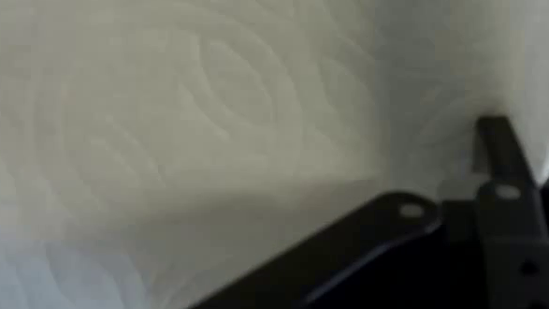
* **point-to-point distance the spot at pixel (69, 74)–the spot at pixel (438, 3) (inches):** 3.4
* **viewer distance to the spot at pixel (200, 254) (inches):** 7.0
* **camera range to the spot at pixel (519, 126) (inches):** 6.2
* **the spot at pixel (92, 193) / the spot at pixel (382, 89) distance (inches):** 2.9
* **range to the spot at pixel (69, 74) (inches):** 6.5
